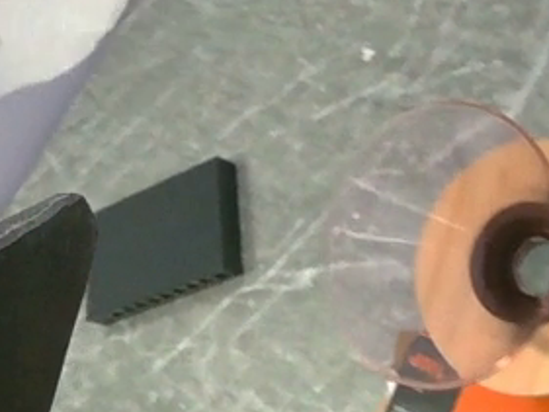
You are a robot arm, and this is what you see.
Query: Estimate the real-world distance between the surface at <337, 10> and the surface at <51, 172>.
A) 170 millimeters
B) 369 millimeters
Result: B) 369 millimeters
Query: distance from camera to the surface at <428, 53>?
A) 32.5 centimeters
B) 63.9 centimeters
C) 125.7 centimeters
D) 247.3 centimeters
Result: B) 63.9 centimeters
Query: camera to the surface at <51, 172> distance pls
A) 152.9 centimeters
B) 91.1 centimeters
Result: B) 91.1 centimeters
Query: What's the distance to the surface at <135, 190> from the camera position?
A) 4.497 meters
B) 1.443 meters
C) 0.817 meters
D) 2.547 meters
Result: C) 0.817 meters
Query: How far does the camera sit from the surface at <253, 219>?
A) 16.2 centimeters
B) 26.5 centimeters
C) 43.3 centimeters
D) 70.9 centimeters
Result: D) 70.9 centimeters
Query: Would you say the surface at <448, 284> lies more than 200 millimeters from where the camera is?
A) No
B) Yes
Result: B) Yes
